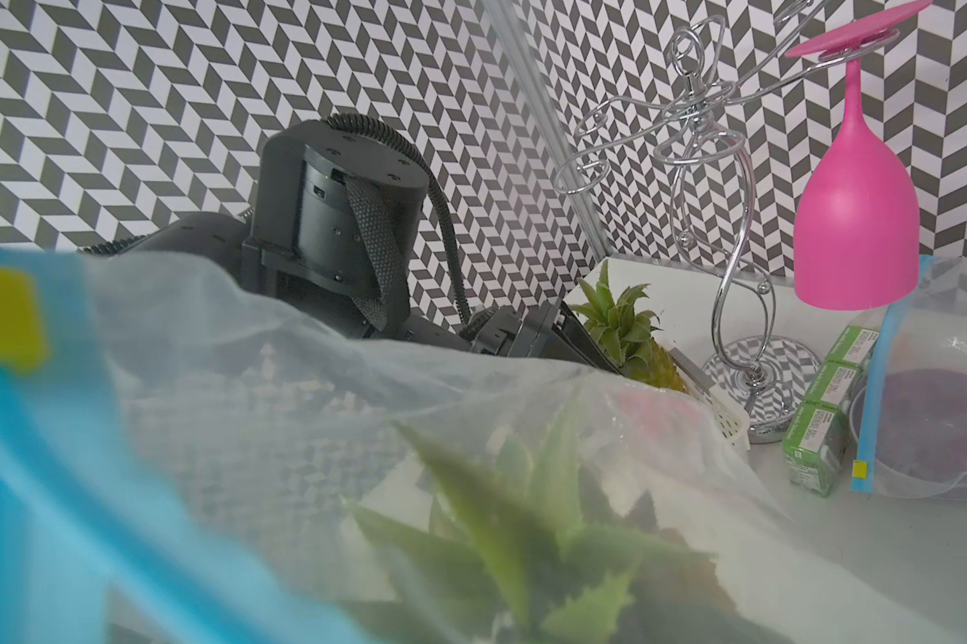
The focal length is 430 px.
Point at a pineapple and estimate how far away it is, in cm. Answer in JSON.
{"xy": [634, 342], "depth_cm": 45.0}
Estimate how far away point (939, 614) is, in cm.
29.2
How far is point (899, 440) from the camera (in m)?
0.36
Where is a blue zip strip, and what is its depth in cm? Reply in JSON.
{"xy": [869, 449], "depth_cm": 35.1}
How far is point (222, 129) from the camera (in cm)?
55.2
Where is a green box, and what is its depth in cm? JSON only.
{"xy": [813, 446], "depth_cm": 37.4}
